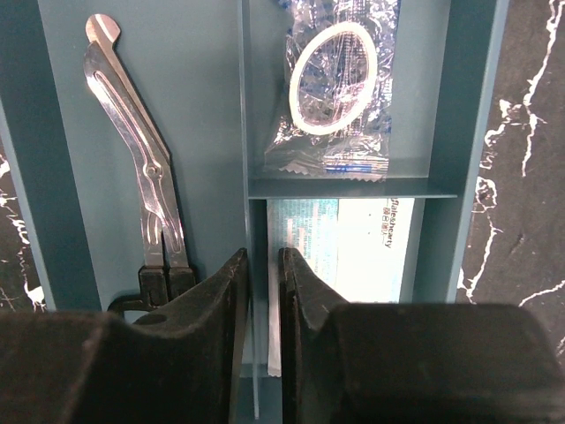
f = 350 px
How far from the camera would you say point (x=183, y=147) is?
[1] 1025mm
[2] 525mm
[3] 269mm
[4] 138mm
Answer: 4
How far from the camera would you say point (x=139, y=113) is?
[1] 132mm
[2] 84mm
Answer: 1
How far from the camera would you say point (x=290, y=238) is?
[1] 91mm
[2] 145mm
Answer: 2
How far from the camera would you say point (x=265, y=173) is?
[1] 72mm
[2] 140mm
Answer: 2
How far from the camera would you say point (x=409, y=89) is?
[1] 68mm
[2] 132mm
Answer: 2
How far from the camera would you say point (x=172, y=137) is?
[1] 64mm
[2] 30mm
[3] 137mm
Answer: 3
